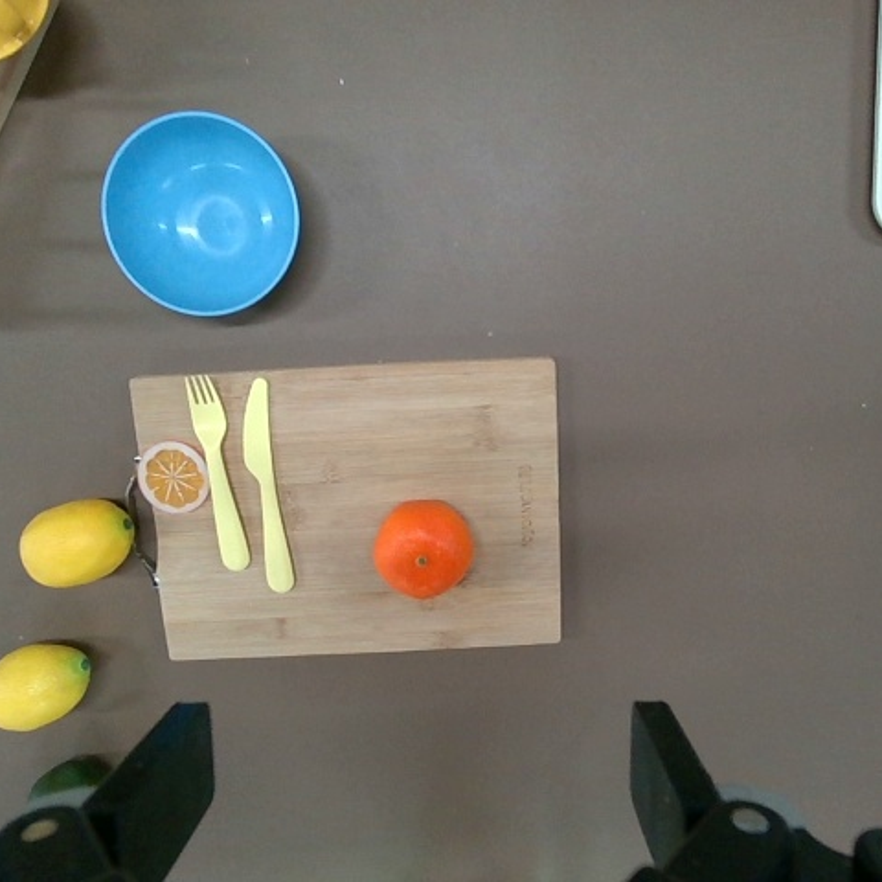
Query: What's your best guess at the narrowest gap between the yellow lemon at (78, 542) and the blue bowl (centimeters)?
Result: approx. 15.9 cm
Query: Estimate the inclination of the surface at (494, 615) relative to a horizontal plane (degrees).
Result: approx. 1°
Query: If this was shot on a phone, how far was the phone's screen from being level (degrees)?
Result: approx. 11°
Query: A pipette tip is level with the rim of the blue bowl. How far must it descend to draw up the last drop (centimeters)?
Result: approx. 3.9 cm
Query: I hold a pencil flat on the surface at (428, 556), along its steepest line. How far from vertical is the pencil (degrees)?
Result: approx. 86°
